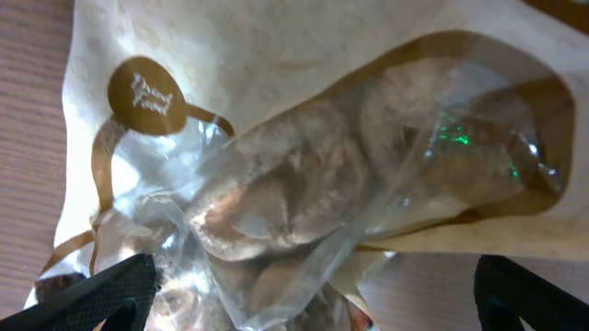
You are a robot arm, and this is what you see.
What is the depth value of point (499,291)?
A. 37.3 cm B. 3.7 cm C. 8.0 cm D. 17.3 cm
C
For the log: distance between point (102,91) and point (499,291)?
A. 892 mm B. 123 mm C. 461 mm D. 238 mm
B
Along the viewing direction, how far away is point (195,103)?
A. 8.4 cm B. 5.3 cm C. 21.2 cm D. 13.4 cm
A
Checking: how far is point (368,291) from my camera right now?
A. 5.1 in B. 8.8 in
A
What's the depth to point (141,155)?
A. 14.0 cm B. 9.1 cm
B
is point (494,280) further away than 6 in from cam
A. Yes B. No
B
